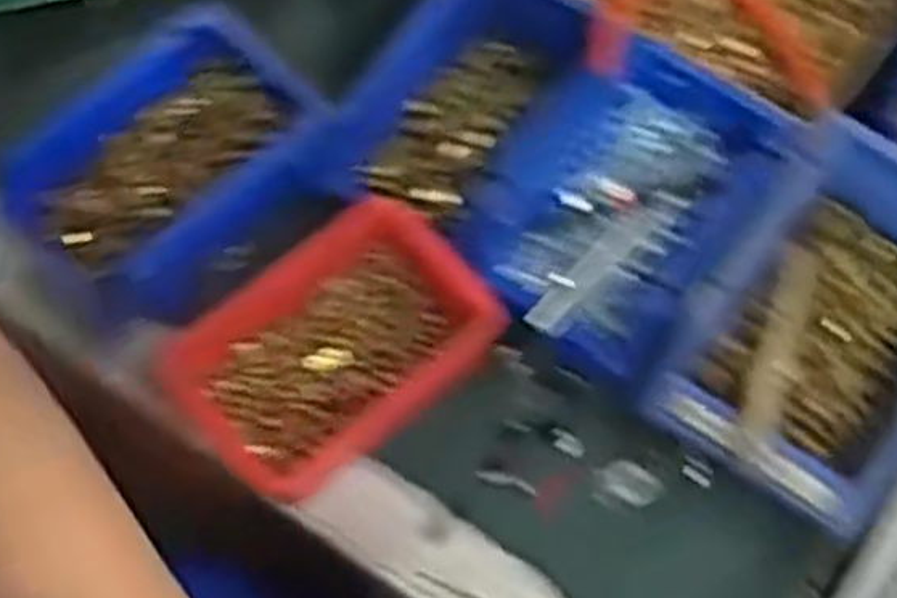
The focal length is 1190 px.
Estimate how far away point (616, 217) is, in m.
0.604
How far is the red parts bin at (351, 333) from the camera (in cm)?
62.1
